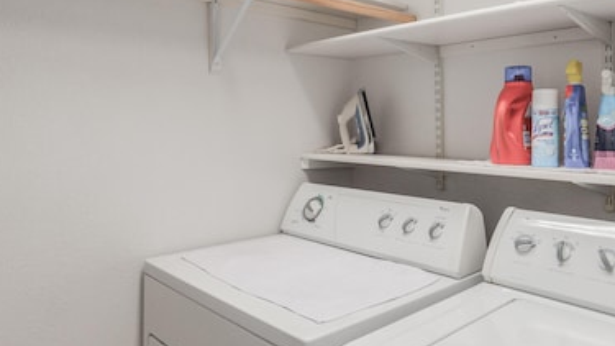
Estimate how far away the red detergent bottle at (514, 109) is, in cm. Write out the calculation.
Endpoints: (512, 66), (509, 165)
Actual span ≈ 31.5 cm
Span in the image = √((512 − 509)² + (165 − 66)²) = 99 px
Focal length ≈ 470 px
Distance from the camera = focal length × actual span ÷ span in the image = 470 × 31.5 ÷ 99 = 149.5 cm
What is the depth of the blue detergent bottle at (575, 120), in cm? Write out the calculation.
Endpoints: (574, 59), (576, 168)
Actual span ≈ 31.3 cm
Span in the image = √((576 − 574)² + (168 − 59)²) = 109 px
Distance from the camera = focal length × actual span ÷ span in the image = 470 × 31.3 ÷ 109 = 135.0 cm
